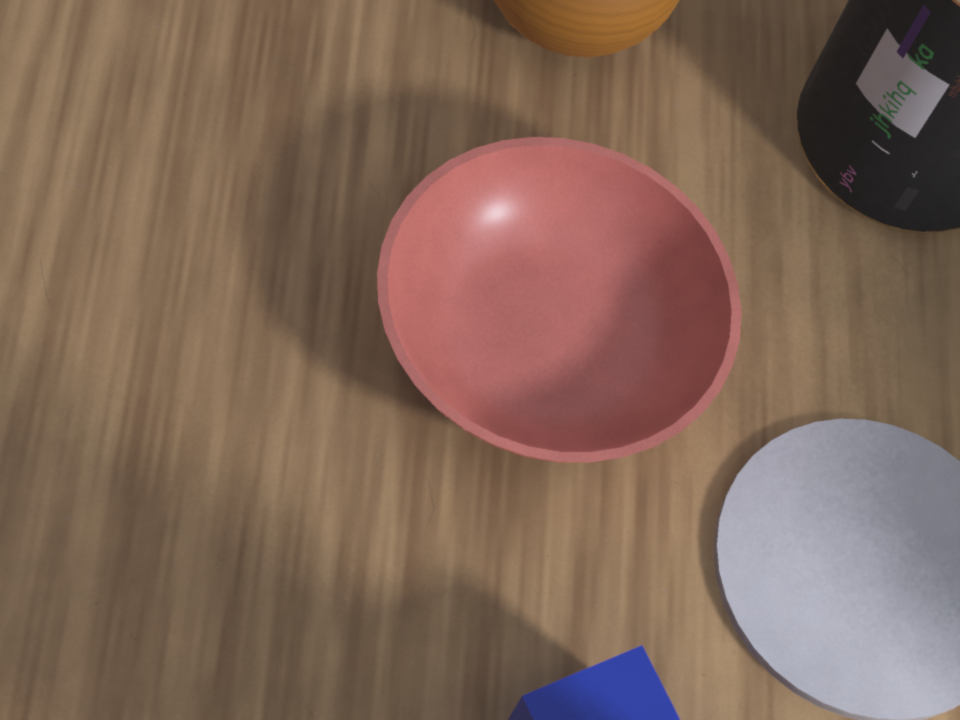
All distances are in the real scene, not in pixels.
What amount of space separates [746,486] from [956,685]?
81mm

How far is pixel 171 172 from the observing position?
22.62 inches

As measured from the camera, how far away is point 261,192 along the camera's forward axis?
57.6 cm

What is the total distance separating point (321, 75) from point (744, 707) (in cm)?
23.6

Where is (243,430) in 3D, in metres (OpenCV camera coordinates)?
(-0.068, 0.020, 0.539)

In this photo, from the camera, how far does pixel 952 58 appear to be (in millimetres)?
529

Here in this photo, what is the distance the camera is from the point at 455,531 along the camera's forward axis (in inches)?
21.08

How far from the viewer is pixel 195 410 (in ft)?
1.772

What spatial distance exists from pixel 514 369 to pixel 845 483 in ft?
0.339

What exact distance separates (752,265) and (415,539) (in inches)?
5.66

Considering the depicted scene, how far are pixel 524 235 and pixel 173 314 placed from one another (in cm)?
10.9

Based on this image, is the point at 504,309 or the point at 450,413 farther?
the point at 504,309

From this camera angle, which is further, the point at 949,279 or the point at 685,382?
the point at 949,279

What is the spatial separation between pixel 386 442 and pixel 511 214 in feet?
0.272

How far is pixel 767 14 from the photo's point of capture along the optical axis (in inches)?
25.15

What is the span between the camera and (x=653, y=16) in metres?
0.586

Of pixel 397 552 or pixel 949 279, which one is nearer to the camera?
pixel 397 552

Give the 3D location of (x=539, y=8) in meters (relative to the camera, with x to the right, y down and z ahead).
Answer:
(0.018, -0.108, 0.580)

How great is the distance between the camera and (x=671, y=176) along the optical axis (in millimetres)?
602

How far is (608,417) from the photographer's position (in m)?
0.552

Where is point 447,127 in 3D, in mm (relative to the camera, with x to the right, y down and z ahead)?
(-10, -74, 598)
